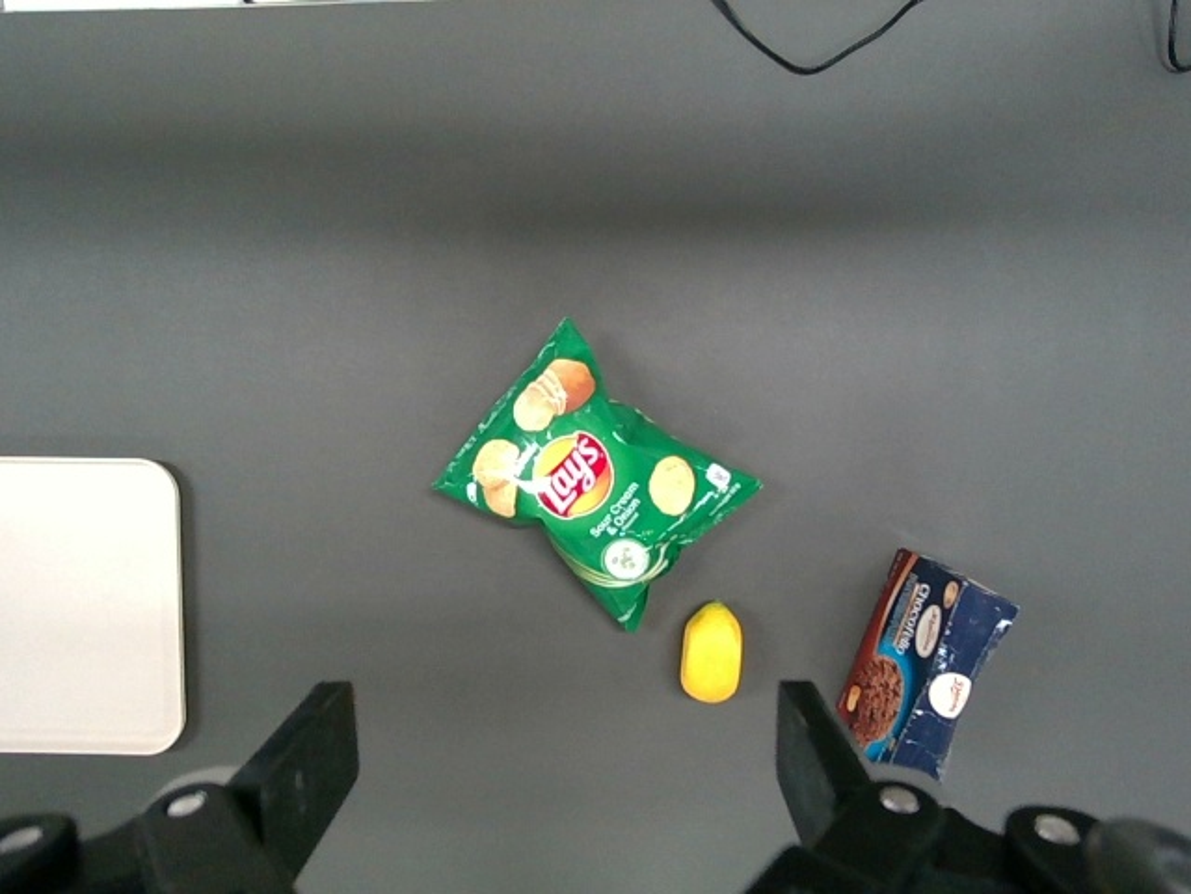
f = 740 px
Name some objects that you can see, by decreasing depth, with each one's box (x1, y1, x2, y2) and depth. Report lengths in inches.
yellow oval object: [681, 602, 743, 704]; 22.6 in
green chip bag: [434, 318, 761, 631]; 21.7 in

